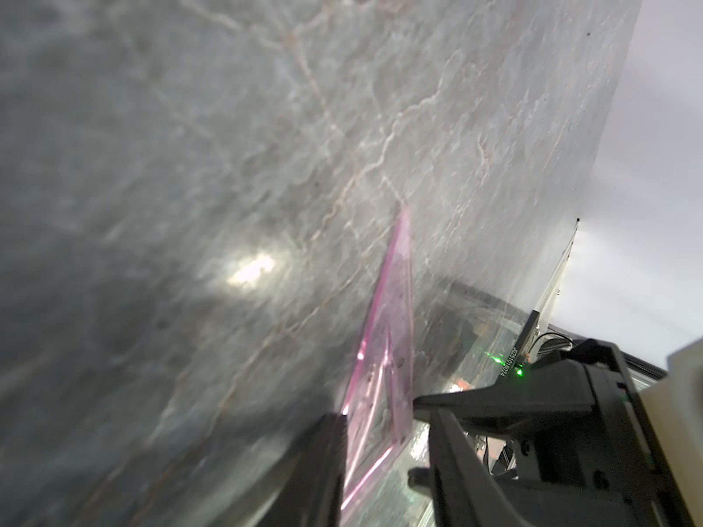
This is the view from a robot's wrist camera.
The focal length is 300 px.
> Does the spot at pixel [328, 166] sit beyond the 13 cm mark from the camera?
no
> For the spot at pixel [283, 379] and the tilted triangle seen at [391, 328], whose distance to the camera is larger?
the tilted triangle seen at [391, 328]
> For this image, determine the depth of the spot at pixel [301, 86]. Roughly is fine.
5 cm
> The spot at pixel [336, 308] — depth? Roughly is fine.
8 cm
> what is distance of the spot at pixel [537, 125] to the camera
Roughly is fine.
15 cm
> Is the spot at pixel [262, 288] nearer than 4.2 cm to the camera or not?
no
